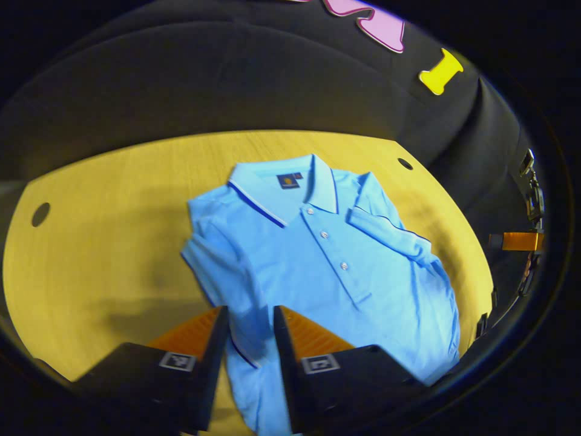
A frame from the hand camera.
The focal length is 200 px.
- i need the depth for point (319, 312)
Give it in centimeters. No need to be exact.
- 18 cm
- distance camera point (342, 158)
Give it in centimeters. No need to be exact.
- 38 cm
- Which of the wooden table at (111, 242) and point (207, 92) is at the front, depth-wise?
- The wooden table at (111, 242)
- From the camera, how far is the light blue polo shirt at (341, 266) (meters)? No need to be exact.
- 0.22 m
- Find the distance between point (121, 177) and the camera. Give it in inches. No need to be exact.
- 8 in
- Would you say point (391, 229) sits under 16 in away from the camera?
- Yep
